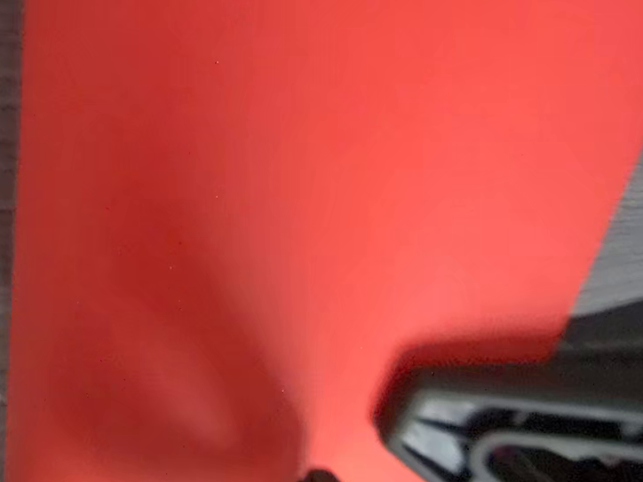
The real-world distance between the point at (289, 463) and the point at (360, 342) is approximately 2.4 cm.
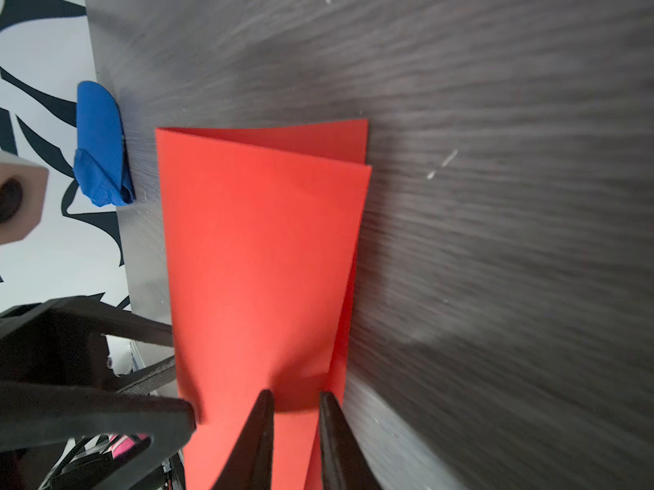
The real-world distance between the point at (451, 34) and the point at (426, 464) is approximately 11.1 cm.
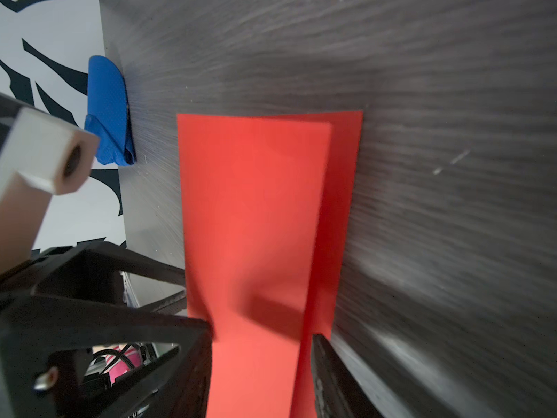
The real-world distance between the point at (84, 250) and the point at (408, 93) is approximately 18.6 cm.
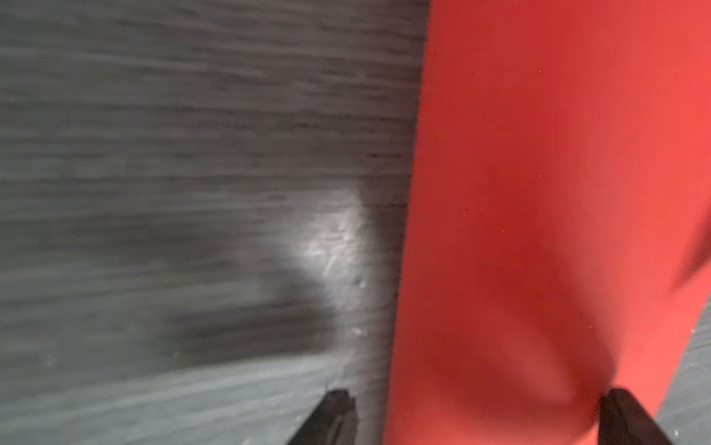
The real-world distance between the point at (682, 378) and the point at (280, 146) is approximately 17.2 cm.
